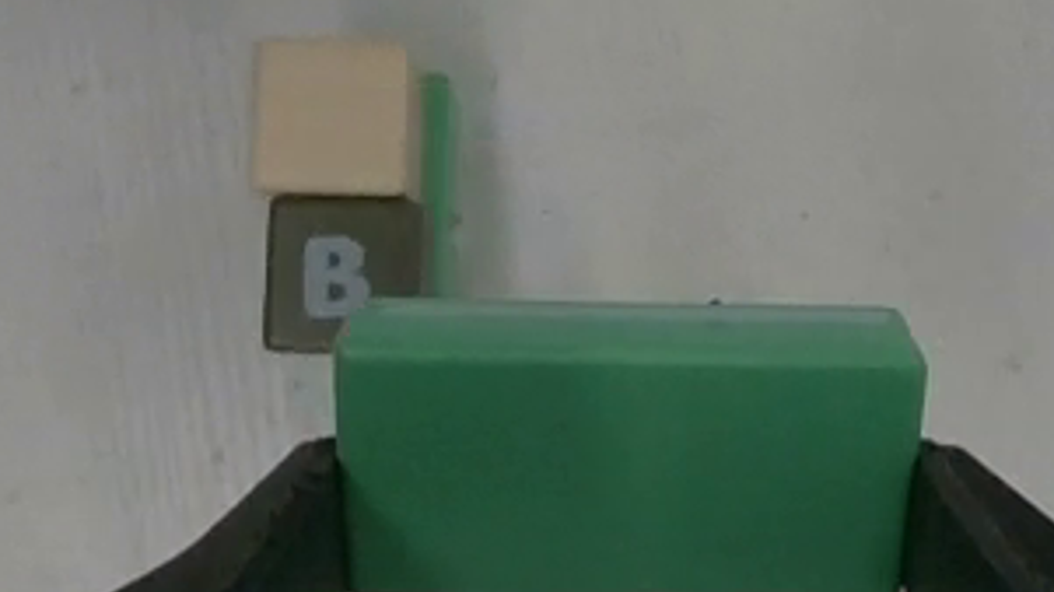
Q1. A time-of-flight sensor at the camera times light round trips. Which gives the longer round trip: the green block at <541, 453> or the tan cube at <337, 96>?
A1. the tan cube

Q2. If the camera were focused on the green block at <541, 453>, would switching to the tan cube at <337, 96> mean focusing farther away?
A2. yes

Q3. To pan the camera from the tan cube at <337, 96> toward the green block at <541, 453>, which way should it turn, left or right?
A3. right

